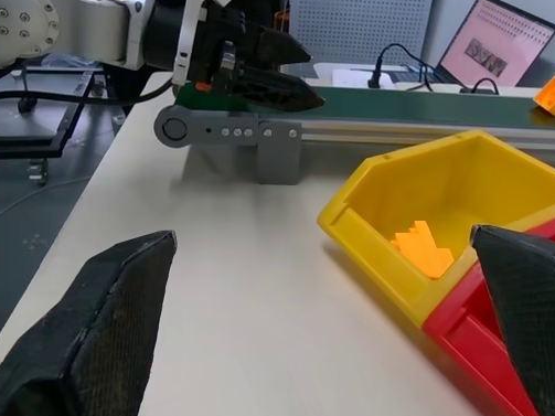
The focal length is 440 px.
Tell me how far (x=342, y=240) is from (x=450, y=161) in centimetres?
13.7

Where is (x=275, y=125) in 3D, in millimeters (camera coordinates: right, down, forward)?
(-2, -75, 393)

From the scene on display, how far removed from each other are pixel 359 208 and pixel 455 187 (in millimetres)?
121

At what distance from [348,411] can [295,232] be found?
0.530 ft

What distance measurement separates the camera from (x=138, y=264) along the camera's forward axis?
0.08 meters

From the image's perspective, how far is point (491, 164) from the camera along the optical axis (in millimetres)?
375

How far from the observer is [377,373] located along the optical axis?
0.26 m

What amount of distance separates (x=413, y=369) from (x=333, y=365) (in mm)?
49

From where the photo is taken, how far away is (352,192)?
0.32 metres

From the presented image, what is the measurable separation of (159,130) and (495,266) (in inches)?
13.80

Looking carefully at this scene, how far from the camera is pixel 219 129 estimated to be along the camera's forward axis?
39.6 cm

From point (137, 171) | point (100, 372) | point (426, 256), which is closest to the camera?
point (100, 372)

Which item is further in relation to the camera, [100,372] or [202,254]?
[202,254]

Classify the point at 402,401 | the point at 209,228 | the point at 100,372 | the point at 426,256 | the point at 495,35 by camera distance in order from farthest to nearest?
the point at 495,35, the point at 209,228, the point at 426,256, the point at 402,401, the point at 100,372

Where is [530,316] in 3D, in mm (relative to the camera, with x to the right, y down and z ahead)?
(46, 20, 79)

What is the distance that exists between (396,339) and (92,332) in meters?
0.26

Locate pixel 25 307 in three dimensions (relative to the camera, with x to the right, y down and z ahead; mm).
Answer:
(-169, 67, 291)

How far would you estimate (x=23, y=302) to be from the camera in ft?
0.97

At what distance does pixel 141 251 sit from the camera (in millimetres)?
84

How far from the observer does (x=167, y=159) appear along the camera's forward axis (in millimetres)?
460

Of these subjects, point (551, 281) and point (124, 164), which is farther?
point (124, 164)

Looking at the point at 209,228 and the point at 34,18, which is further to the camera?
the point at 209,228

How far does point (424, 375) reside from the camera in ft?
0.87
